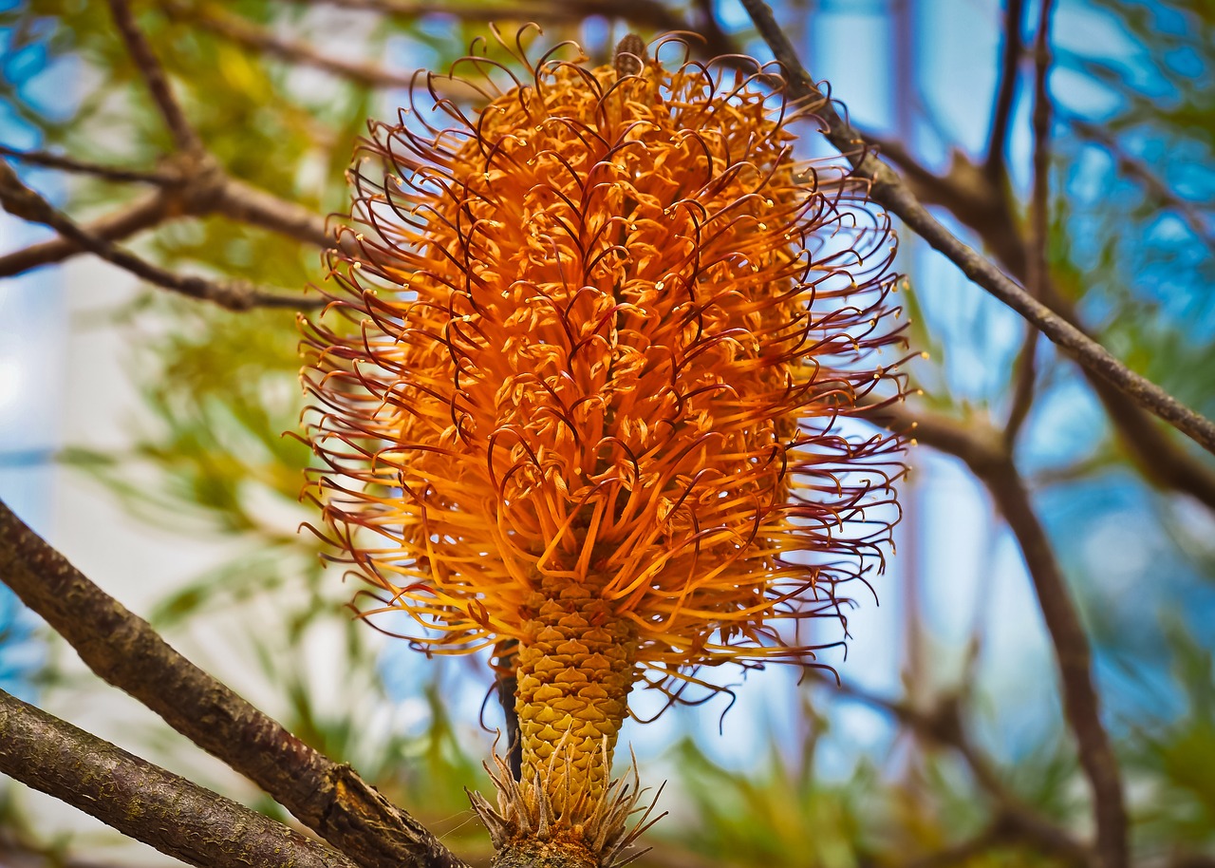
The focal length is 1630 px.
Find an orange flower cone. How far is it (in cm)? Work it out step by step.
Position in the image: (603, 393)
Endpoints: (597, 855), (627, 47)
Apparent size = √((627 - 597)² + (855 - 47)²) = 809 px
Real size ≈ 13.0 cm
Depth = focal length · real size / apparent size = 1630 · 13.0 / 809 = 26.2 cm
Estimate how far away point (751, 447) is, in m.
0.261
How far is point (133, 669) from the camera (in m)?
0.234
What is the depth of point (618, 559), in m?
0.255
